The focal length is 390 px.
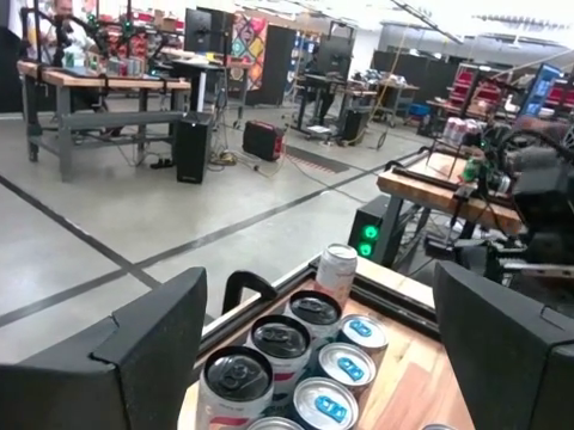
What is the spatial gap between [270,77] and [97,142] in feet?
10.412

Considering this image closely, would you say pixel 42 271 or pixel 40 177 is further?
pixel 40 177

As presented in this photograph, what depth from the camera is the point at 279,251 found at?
9.256 feet

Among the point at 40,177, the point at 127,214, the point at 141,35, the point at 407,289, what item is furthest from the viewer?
the point at 141,35

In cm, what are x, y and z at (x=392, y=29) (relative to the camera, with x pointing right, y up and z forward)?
(147.2, 259.5, 543.9)

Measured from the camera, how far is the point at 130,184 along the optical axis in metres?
3.472

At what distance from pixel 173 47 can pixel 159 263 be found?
3017 millimetres

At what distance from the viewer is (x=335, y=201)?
13.173 ft

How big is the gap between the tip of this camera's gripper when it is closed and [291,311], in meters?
0.277

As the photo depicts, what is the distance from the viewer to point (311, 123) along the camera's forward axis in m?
5.993

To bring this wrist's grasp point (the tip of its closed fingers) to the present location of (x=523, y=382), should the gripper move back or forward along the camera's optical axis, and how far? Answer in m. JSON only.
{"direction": "back", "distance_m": 0.038}

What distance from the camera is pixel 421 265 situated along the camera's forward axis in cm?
273.4

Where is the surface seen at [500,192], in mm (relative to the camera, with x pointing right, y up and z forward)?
(873, 91, 1606)

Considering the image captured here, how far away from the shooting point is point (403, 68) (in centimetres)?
559.0

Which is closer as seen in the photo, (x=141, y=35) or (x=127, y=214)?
(x=127, y=214)

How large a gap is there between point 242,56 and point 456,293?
5.543 metres

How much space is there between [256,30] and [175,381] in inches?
224.17

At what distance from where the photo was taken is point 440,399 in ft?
1.895

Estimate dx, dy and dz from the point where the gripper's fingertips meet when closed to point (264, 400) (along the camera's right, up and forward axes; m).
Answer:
(-0.023, -0.117, 0.173)

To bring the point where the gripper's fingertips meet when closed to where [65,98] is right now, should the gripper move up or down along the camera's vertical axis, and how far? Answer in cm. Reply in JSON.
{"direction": "up", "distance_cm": 97.9}

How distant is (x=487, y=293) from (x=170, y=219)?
3.055m

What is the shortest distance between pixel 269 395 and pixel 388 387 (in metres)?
0.358

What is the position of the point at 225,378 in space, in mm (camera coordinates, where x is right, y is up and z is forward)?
(-46, -123, 288)

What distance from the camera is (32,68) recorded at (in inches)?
122.70

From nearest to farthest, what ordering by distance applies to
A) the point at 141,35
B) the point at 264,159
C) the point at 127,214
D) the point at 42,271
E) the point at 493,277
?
the point at 493,277 → the point at 42,271 → the point at 127,214 → the point at 141,35 → the point at 264,159

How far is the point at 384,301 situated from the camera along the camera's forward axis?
76.7 centimetres

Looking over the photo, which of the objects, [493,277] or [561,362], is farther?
[493,277]
